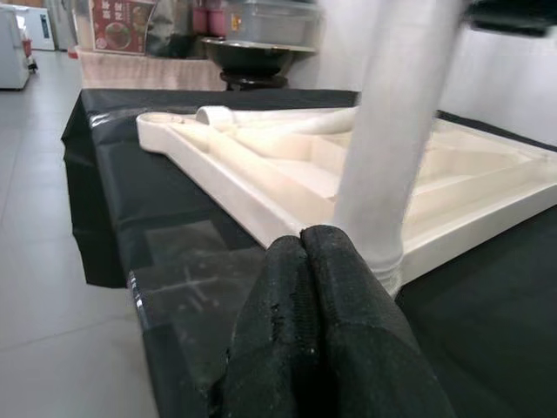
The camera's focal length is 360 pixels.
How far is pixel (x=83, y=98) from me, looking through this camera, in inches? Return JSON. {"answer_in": 23.7}
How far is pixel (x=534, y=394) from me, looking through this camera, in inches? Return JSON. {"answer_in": 7.1}
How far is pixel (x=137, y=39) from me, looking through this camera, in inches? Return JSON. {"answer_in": 44.3}
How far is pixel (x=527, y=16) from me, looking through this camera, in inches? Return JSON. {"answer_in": 4.8}
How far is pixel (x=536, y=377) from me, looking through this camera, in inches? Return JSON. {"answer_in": 7.4}
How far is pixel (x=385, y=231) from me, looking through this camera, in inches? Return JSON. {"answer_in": 6.2}
